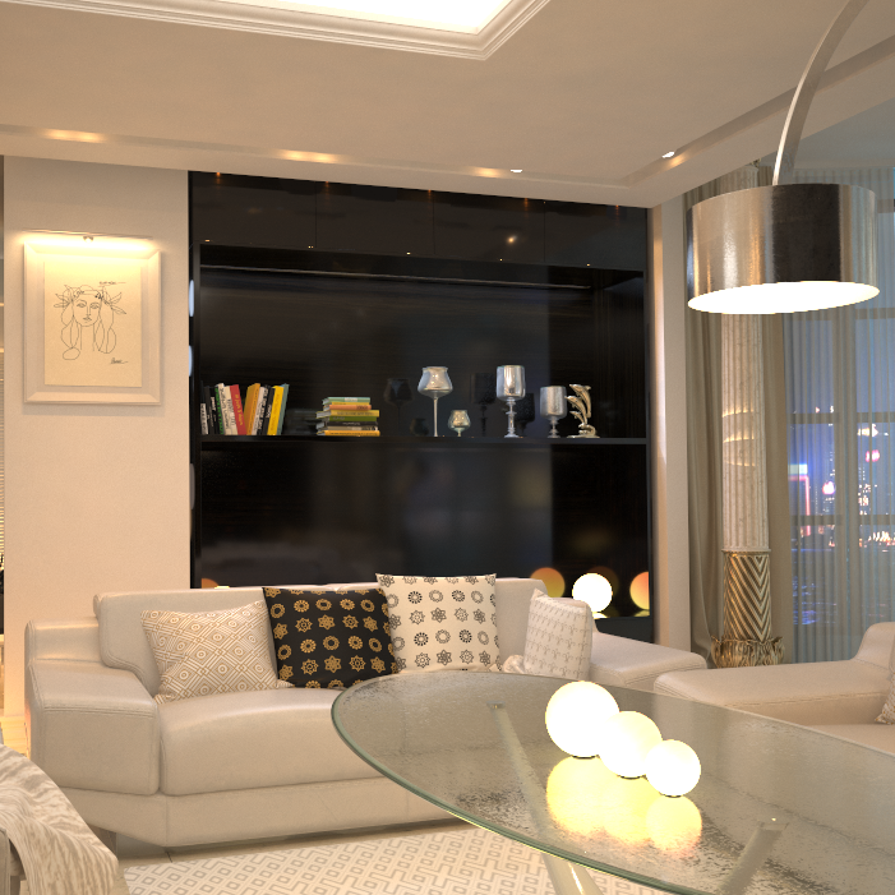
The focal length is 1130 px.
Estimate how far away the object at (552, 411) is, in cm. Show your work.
Edge pixels: (552, 385), (555, 437)
Physical size ≈ 29.5 cm
Apparent size = √((555 - 552)² + (437 - 385)²) = 52 px
Distance = focal length × physical size / apparent size = 1130 × 29.5 / 52 = 641.1 cm
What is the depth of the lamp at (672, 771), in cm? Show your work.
Edge pixels: (672, 739), (672, 796)
Physical size ≈ 9.6 cm
Apparent size = 796 - 739 = 57 px
Distance = focal length × physical size / apparent size = 1130 × 9.6 / 57 = 190.3 cm
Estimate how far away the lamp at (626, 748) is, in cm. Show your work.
Edge pixels: (642, 714), (611, 771)
Physical size ≈ 11.8 cm
Apparent size = √((642 - 611)² + (771 - 714)²) = 65 px
Distance = focal length × physical size / apparent size = 1130 × 11.8 / 65 = 205.1 cm
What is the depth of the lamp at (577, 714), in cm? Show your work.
Edge pixels: (597, 684), (564, 751)
Physical size ≈ 14.7 cm
Apparent size = √((597 - 564)² + (751 - 684)²) = 75 px
Distance = focal length × physical size / apparent size = 1130 × 14.7 / 75 = 221.5 cm
